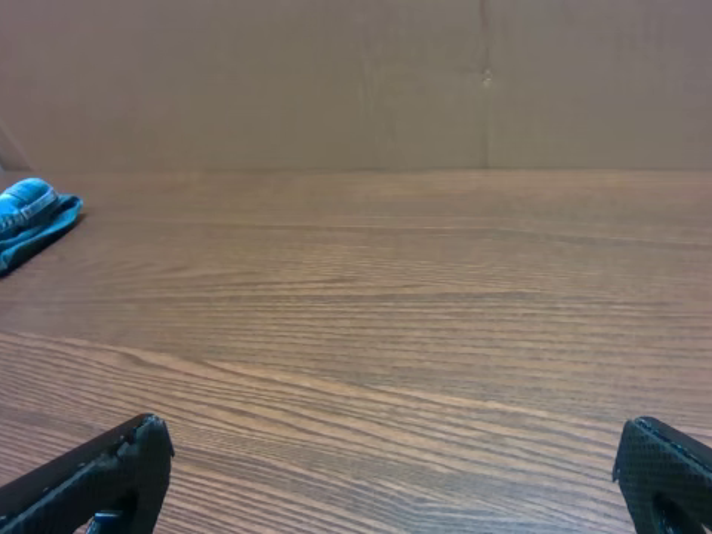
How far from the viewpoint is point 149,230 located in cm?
61.6

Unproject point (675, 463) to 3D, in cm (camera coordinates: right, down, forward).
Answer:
(5.1, 3.2, 7.3)

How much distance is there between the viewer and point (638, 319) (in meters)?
0.339

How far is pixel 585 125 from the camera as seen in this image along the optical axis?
536mm

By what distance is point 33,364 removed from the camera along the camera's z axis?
422mm

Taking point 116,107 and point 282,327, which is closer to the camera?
point 282,327

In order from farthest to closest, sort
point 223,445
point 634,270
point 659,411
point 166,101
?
point 166,101 → point 634,270 → point 223,445 → point 659,411

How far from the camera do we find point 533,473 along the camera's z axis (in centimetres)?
25.7

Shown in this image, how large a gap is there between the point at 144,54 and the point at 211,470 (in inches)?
23.96

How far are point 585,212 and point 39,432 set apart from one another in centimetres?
50.4

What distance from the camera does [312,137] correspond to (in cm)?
67.3

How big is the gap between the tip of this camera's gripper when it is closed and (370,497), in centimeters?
19.4

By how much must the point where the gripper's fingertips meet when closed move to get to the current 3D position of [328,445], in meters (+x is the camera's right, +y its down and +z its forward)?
(-0.023, 0.076, 0.204)

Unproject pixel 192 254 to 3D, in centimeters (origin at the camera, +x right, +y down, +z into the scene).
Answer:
(-17.8, -1.4, 54.3)

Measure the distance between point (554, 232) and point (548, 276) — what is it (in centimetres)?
7.7

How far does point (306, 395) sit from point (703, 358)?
0.268m

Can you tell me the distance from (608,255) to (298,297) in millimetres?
279

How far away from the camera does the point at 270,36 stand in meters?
0.608

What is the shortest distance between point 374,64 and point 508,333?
385mm

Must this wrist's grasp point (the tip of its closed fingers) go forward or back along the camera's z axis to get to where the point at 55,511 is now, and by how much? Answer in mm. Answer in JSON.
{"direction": "back", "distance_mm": 27}

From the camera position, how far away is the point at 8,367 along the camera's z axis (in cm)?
42.6

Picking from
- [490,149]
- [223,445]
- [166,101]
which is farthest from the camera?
[166,101]

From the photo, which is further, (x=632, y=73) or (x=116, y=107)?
(x=116, y=107)

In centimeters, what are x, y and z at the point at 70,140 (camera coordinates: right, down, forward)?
(-47.9, -21.4, 84.5)

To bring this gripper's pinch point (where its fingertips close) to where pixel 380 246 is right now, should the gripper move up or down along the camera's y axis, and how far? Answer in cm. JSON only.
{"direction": "up", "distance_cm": 5.5}

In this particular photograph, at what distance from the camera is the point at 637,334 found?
0.327m

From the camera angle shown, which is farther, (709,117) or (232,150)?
(232,150)
